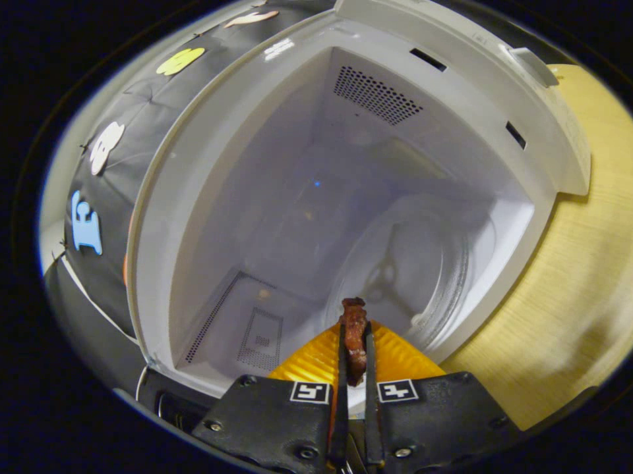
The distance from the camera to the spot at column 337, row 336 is 11.7 cm.
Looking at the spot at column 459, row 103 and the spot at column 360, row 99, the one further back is the spot at column 360, row 99.
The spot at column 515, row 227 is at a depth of 10.5 cm.
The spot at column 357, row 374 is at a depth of 8.7 cm.
